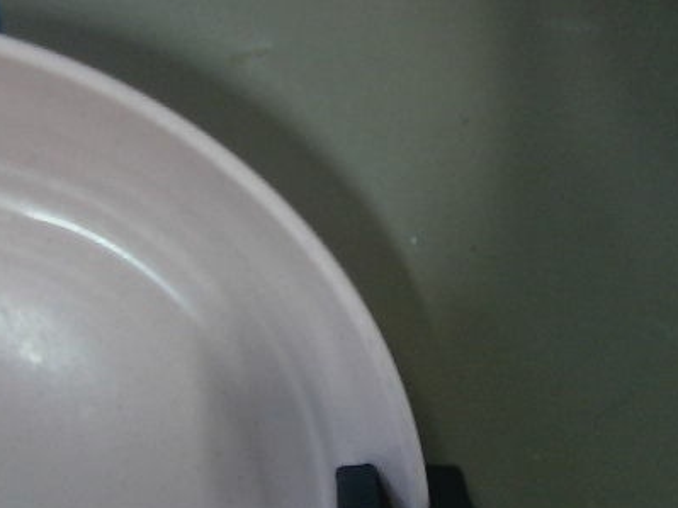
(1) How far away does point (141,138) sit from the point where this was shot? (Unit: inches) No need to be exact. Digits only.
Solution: 5
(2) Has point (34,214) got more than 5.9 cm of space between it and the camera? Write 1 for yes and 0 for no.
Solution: 1
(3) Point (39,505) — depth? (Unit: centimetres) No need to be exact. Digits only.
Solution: 16
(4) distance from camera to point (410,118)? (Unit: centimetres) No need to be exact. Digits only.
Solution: 15
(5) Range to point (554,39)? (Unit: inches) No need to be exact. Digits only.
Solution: 6
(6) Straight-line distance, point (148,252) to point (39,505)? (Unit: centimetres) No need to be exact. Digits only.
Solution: 6
